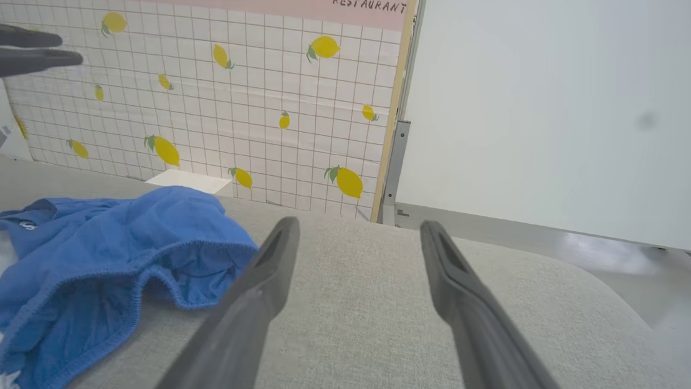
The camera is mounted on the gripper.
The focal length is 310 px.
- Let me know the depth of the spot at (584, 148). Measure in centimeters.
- 94.0cm
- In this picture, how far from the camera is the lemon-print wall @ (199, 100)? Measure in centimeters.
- 88.1cm
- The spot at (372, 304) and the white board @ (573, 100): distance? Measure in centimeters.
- 97.0cm
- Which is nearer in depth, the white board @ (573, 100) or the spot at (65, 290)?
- the spot at (65, 290)
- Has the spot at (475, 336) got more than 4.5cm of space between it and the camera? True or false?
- true
